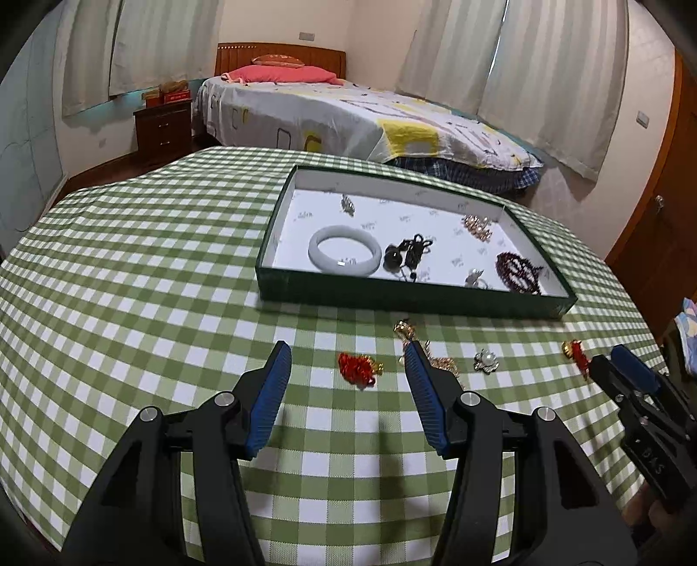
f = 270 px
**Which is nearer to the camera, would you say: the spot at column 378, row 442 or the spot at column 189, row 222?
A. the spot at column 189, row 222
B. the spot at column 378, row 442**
B

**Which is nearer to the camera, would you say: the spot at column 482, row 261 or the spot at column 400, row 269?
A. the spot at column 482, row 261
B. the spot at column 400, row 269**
B

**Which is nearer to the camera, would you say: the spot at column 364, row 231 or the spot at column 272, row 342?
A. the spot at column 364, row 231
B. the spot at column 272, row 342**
B

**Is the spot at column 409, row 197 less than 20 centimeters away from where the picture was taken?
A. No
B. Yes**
A

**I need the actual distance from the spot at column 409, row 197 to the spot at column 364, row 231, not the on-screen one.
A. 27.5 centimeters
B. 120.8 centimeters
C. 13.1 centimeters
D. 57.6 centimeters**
C

